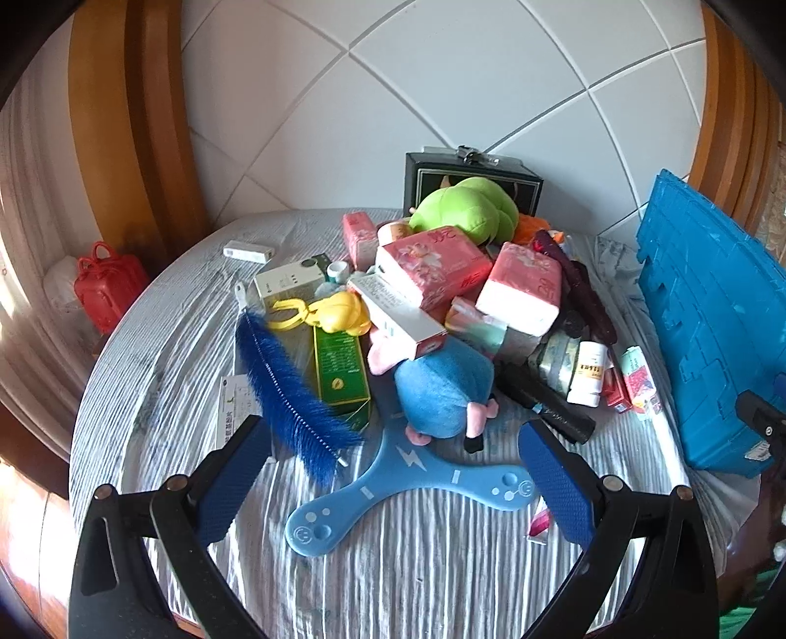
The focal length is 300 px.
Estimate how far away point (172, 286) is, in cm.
52.2
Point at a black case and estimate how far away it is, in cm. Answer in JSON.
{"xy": [430, 167], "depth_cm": 47.4}
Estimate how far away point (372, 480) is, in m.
0.275
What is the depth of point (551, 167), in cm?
58.3
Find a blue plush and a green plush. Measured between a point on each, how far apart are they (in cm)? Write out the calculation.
Blue plush: at (435, 385), depth ~ 27.6 cm
Green plush: at (476, 205), depth ~ 37.5 cm
Offset in the image plane ~ 23.4 cm
Depth offset = 37.5 - 27.6 = 9.9 cm
Distance = sqrt(offset in the image plane**2 + depth offset**2) = sqrt(23.4**2 + 9.9**2) = 25.4 cm
